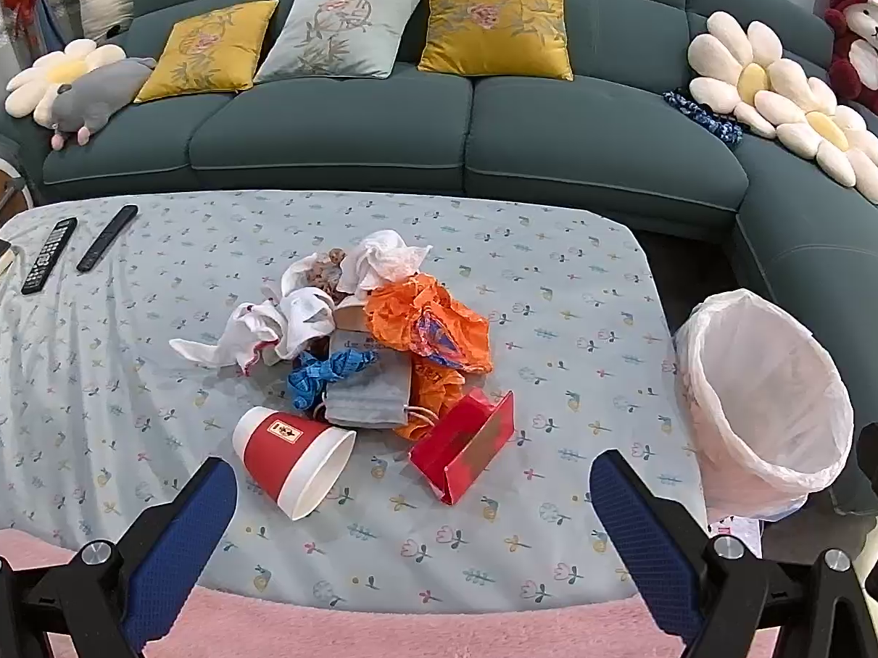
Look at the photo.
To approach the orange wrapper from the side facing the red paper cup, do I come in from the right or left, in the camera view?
left

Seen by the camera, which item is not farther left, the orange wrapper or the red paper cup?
the orange wrapper

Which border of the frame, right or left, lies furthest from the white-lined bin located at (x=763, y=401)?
left

